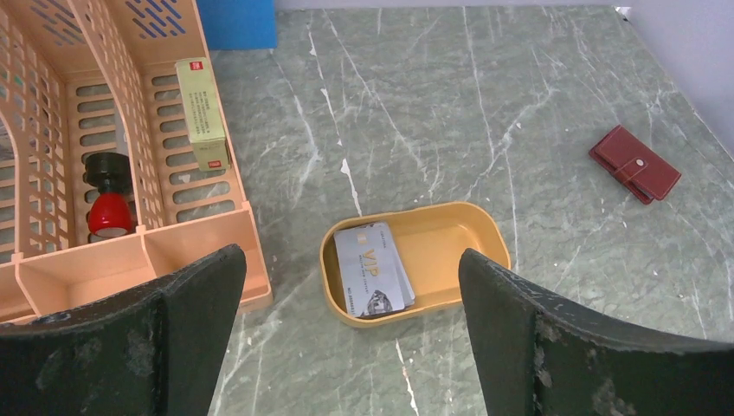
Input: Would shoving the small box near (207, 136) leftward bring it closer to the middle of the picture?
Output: No.
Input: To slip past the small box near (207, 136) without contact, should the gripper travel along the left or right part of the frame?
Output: Right.
